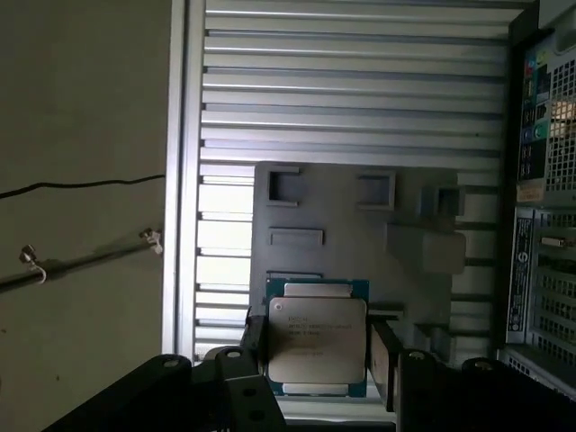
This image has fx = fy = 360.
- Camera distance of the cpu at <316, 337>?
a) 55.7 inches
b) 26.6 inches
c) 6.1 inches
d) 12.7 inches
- c)
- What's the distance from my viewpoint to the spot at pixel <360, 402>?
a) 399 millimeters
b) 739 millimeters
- a)
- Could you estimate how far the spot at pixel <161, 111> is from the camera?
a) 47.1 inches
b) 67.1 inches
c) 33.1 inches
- a)
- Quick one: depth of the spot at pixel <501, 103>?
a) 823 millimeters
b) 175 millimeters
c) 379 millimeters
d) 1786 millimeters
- c)
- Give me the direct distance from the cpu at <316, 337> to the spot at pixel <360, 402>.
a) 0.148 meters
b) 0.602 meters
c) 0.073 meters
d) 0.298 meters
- d)
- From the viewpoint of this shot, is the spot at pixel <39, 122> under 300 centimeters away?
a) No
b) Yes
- b)
